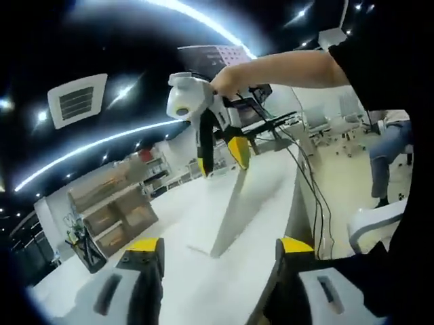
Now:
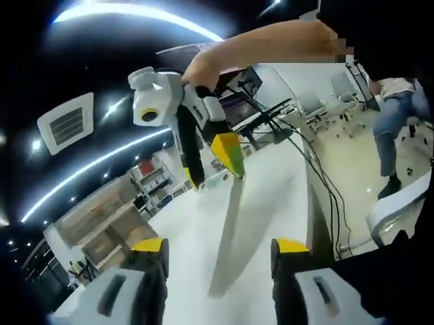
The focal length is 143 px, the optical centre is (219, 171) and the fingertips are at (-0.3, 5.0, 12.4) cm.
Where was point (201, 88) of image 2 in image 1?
[226, 98]
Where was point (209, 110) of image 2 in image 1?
[231, 118]
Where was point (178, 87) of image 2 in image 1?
[209, 93]
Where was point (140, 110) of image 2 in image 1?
[175, 105]
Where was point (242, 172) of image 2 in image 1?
[247, 168]
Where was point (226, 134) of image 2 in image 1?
[241, 138]
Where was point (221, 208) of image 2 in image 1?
[225, 195]
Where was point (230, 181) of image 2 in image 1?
[236, 172]
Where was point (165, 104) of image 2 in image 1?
[196, 105]
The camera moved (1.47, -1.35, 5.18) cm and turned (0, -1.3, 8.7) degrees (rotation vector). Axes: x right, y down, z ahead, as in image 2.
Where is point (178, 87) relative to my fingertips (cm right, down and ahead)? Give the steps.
In image 1: (209, 93)
Lens distortion: too large to triangulate
Estimated depth ≈ 15.6 cm
Right of the camera ≈ -5.4 cm
Down from the camera ≈ -10.9 cm
From the fingertips = (right, down, depth) - fingertips = (-5.4, -10.9, 15.6) - (-0.3, 5.0, 12.4) = (-5.1, -15.9, 3.2) cm
Would the fingertips close on that exact spot? no
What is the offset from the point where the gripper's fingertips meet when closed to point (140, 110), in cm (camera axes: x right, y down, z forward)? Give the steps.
In image 1: (175, 105)
Lens distortion: too large to triangulate
Estimated depth ≈ 14.9 cm
Right of the camera ≈ -10.2 cm
Down from the camera ≈ -7.8 cm
From the fingertips = (right, down, depth) - fingertips = (-10.2, -7.8, 14.9) - (-0.3, 5.0, 12.4) = (-9.9, -12.8, 2.5) cm
Would the fingertips close on that exact spot? no
